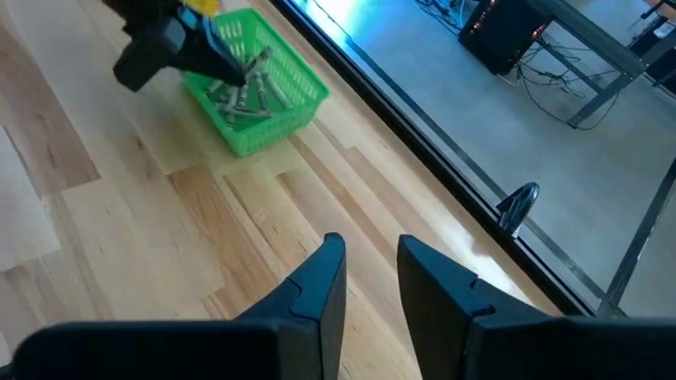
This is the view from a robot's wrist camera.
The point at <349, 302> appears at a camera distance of 303 millimetres.
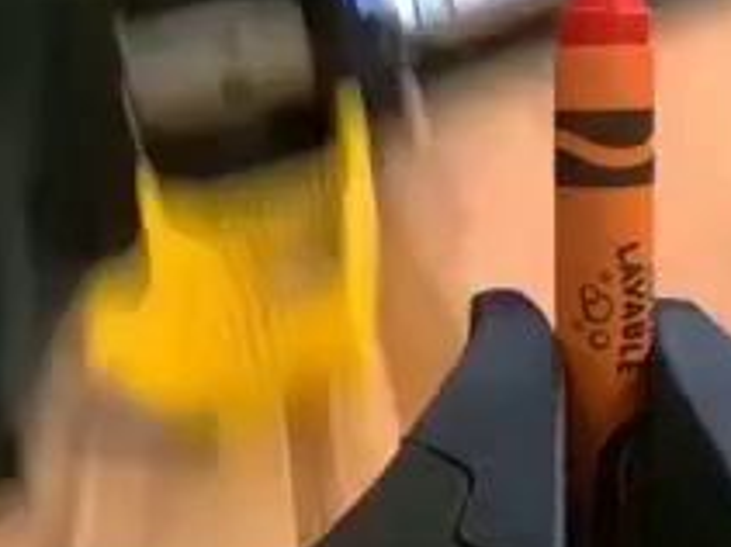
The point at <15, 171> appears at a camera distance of 145 millimetres.
